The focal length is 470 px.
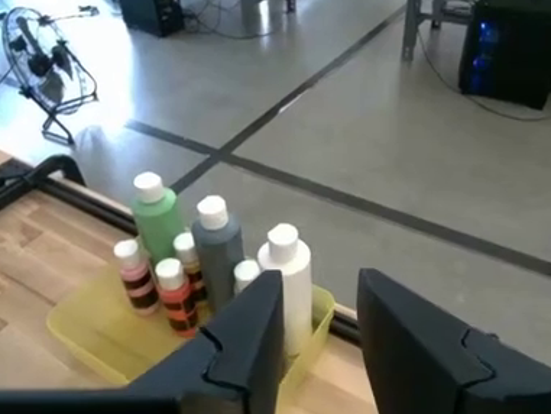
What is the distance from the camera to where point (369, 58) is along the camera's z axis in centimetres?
304.7

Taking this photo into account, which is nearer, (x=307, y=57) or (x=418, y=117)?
(x=418, y=117)

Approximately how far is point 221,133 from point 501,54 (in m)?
1.49

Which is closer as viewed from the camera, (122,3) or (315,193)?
(315,193)

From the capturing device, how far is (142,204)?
19.84 inches

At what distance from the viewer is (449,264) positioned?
5.572ft

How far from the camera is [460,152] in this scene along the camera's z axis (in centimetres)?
221.9

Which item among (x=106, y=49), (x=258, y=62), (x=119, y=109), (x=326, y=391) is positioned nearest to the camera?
(x=326, y=391)

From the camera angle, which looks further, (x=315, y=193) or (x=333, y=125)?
(x=333, y=125)

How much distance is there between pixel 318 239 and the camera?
1.83m

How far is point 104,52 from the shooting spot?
3.33 m

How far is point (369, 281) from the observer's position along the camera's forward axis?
9.7 cm

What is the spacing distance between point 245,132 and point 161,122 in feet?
1.59

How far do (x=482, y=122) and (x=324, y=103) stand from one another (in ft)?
2.75

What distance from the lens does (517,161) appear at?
2141 millimetres

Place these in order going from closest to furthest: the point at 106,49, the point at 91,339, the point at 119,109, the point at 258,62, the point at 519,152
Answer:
the point at 91,339, the point at 519,152, the point at 119,109, the point at 258,62, the point at 106,49

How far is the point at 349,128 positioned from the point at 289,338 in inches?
81.59

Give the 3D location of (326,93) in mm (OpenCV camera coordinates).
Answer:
(294, -656, 2731)

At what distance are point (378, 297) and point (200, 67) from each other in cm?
318.4

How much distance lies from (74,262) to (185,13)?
133.88 inches

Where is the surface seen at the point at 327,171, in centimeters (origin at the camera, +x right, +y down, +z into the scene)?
(23.9, -16.2, 216.2)

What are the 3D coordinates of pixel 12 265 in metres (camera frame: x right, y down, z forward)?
(-0.356, 0.079, 0.641)

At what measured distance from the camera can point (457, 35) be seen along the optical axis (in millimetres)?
3212
